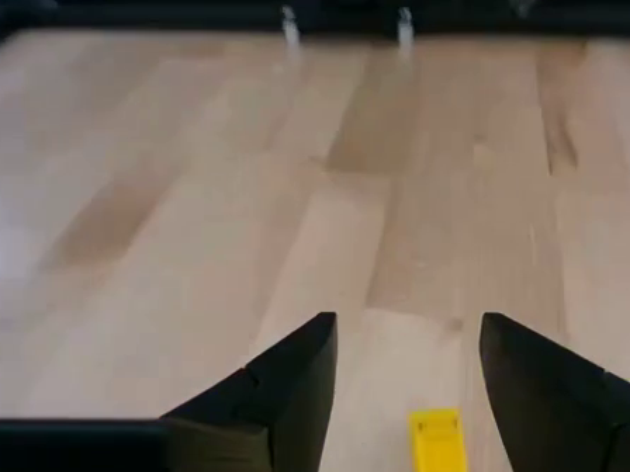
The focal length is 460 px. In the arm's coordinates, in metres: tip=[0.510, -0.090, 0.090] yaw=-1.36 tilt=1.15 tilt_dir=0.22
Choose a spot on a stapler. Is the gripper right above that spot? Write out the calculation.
Stapler: pixel (436, 453)
Where the gripper would land: (399, 468)
Gap right in the image ≈ 0.012 m
Gap up in the image ≈ -0.001 m
Image right, in the arm's axes = (cos(yaw), sin(yaw)) = (cos(-1.36), sin(-1.36)) = (0.209, -0.978)
Image up, in the arm's axes = (-sin(yaw), cos(yaw)) = (0.978, 0.209)
Move = gap right × image right + gap up × image up = 0.012 × (0.209, -0.978) + (-0.001) × (0.978, 0.209) = (0.002, -0.012) m
Goal = tip + move = (0.510, -0.090) + (0.002, -0.012) = (0.512, -0.102) m
Distance to move = √(0.002² + (-0.012)²) = 0.012 m
Lined up (within 0.02 m)? 0.012 < 0.02, so yes
